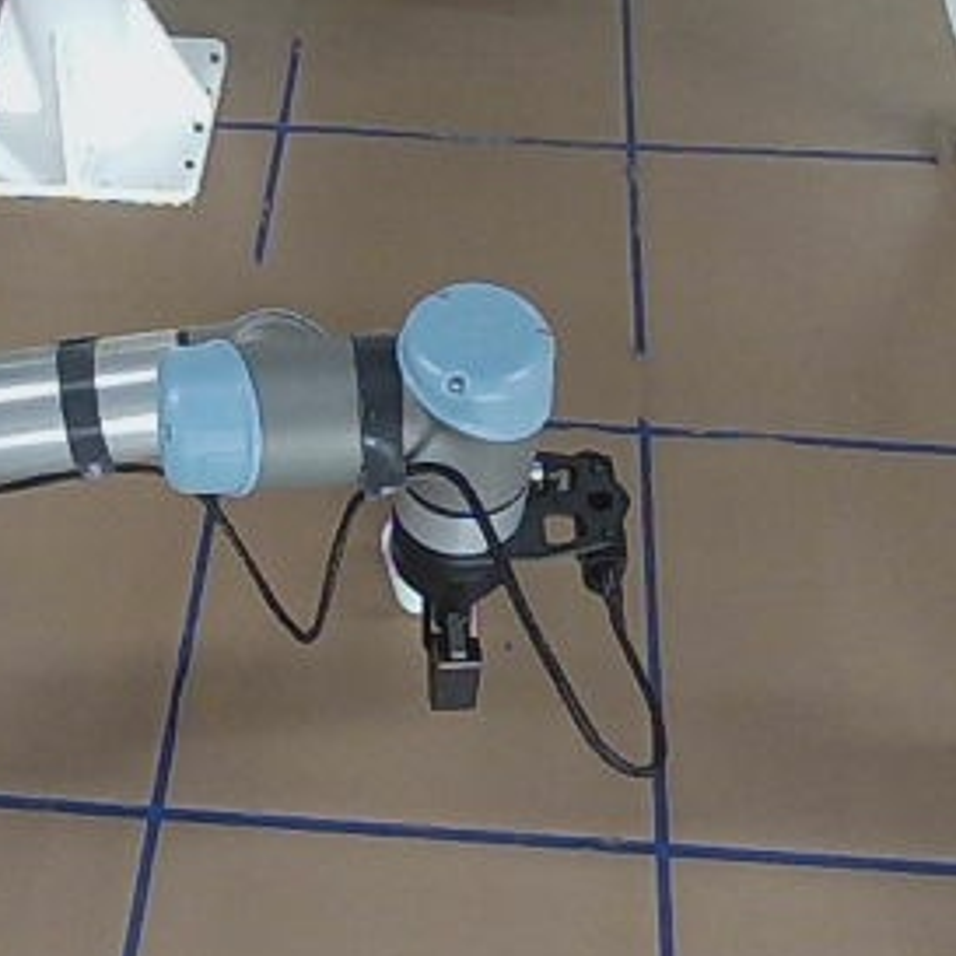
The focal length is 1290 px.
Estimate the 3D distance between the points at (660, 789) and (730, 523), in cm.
26.9
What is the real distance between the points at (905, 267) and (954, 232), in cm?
8.4
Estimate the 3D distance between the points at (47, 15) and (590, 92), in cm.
62.2
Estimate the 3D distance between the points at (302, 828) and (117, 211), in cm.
71.5
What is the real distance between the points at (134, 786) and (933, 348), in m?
0.879
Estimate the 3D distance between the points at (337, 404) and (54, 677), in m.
0.585
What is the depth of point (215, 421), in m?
0.611
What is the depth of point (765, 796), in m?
1.033
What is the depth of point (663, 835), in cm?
101.4
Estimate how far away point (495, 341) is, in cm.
61.0
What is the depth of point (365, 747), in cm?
105.5
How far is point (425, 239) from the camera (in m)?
1.381
